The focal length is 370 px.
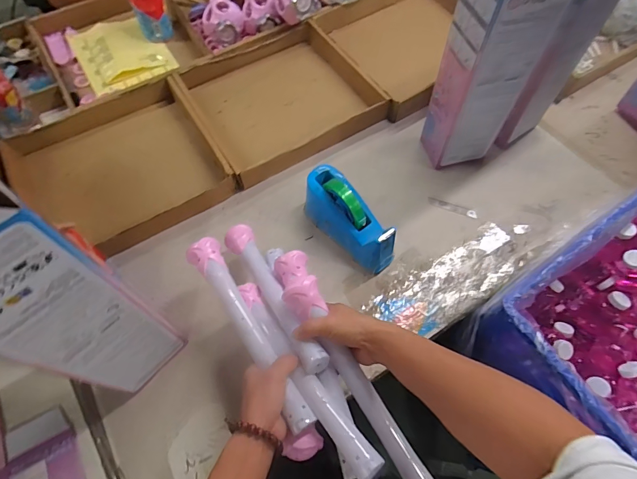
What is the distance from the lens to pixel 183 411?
572 mm

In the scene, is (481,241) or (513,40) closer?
(513,40)

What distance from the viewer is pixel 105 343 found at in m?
0.438

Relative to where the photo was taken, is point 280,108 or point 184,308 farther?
point 280,108

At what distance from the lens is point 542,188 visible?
76.4 centimetres

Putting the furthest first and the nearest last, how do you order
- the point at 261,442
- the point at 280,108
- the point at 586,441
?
the point at 280,108
the point at 261,442
the point at 586,441

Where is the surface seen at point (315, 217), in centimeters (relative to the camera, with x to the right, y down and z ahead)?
(-0.5, -4.3, 70.5)

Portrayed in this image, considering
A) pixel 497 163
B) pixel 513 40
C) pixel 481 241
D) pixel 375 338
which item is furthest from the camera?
pixel 497 163

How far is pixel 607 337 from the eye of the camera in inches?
26.25

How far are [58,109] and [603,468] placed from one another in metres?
1.123

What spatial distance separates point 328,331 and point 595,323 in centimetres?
56.5

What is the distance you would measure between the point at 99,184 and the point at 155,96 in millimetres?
256

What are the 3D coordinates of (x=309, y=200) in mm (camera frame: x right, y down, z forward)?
(-18, -74, 701)

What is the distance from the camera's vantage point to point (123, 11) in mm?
1063

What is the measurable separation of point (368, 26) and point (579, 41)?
1.872 feet

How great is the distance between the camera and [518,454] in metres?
0.298

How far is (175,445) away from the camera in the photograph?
553 millimetres

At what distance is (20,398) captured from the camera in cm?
57.3

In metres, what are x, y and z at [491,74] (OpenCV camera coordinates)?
(0.274, -0.261, 0.583)

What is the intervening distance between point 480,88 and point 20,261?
0.647m

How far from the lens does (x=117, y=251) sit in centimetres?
67.5

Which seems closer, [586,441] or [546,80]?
[586,441]

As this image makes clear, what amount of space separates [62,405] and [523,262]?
0.822 metres
